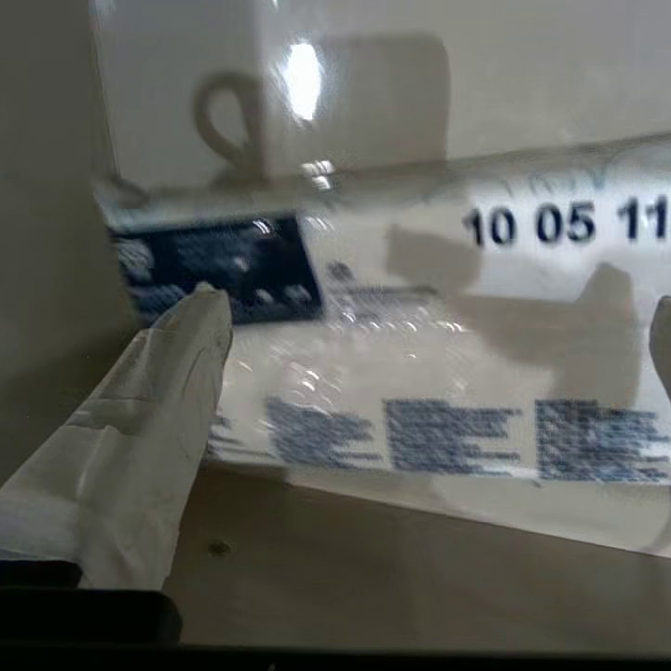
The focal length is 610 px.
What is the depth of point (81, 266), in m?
0.218
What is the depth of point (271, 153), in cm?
22.2
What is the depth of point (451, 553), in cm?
23.4
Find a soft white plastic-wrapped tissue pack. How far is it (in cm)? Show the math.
Pixel: (446, 290)
Edge pixels: (439, 167), (464, 474)
Size in pixels = sqrt((464 - 439)**2 + (474 - 167)**2) = 308 px
True size ~ 9.9 cm
Distance from the camera = focal length * true size / size in pixels = 610 * 9.9 / 308 = 19.6 cm
